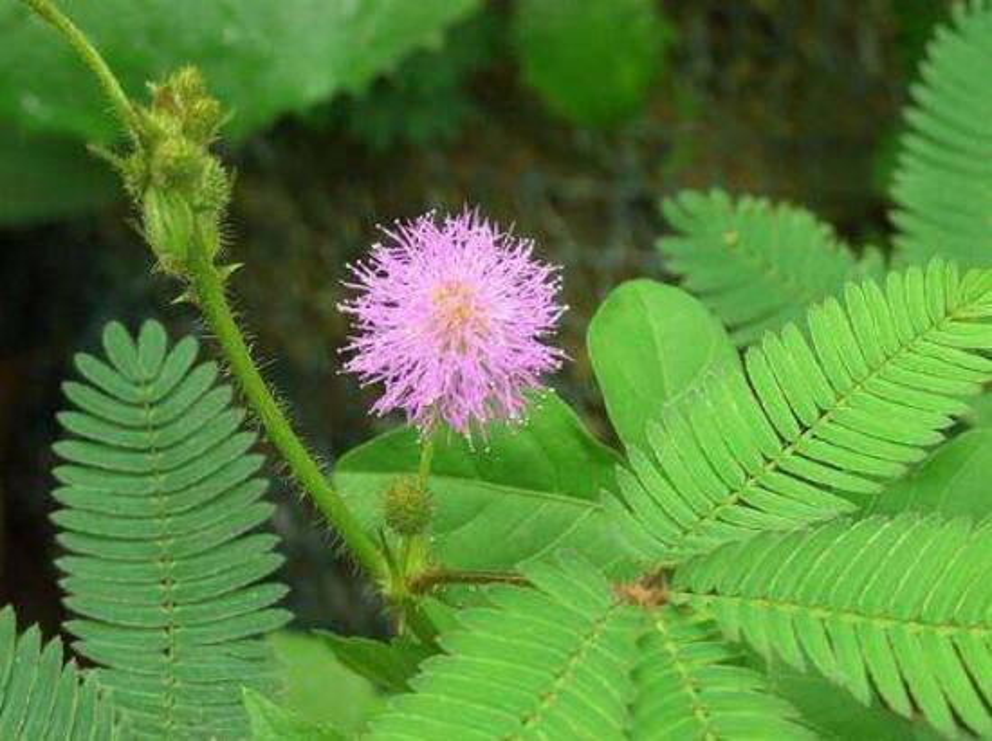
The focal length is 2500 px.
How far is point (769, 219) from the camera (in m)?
0.29
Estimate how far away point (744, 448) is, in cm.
21.5
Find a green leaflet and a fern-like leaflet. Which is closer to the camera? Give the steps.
Green leaflet: at (496, 491), depth ≈ 23.7 cm
Fern-like leaflet: at (756, 260), depth ≈ 28.6 cm
Compare the depths: 23.7 < 28.6
Answer: green leaflet
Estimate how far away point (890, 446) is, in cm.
21.3
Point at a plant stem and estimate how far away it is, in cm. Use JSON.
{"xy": [275, 417], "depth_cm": 21.8}
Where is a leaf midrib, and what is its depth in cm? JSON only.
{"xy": [808, 431], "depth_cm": 21.6}
